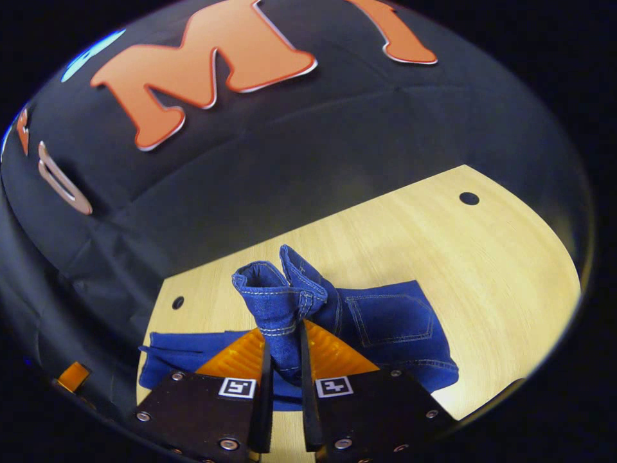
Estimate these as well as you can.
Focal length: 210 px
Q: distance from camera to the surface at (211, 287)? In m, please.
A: 0.505 m
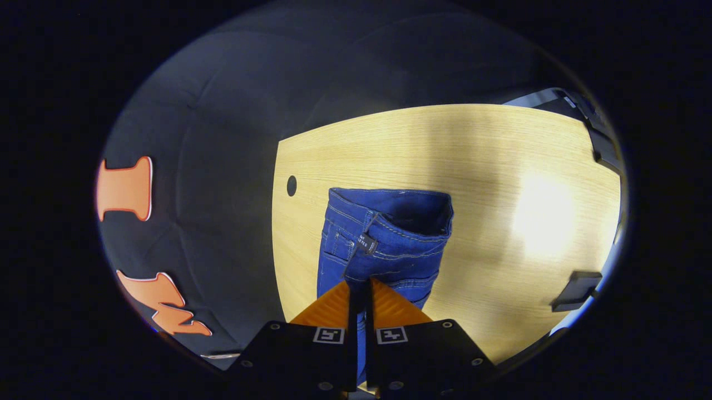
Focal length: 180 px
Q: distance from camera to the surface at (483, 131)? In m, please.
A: 0.145 m
